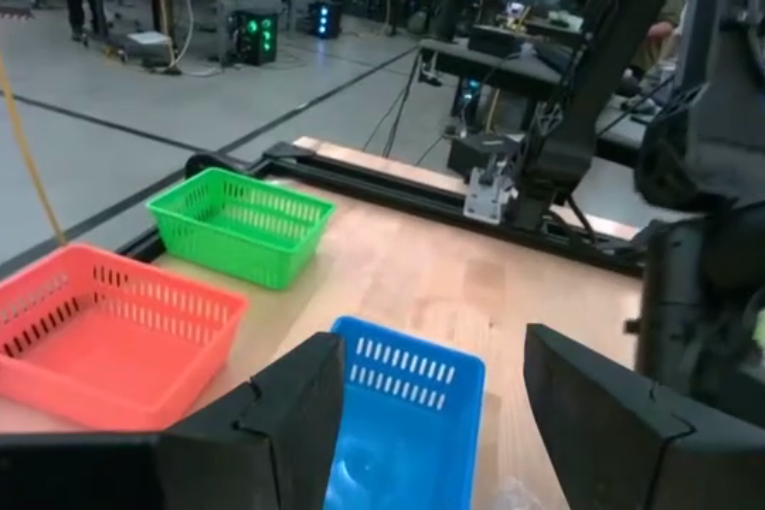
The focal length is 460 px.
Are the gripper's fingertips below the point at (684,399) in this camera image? No.
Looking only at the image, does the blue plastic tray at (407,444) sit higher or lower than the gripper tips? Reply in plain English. In the image, the blue plastic tray at (407,444) appears lower than the gripper tips.
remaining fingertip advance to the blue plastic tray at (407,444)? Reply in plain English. The gripper's remaining advance to be level with the blue plastic tray at (407,444) is 16.3 cm.
